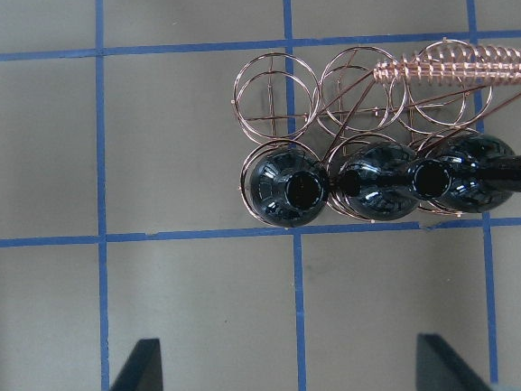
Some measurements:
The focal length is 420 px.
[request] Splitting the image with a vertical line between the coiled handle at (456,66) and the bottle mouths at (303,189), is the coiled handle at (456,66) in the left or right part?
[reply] Right.
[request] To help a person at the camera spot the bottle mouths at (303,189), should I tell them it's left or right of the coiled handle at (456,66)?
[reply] Left.
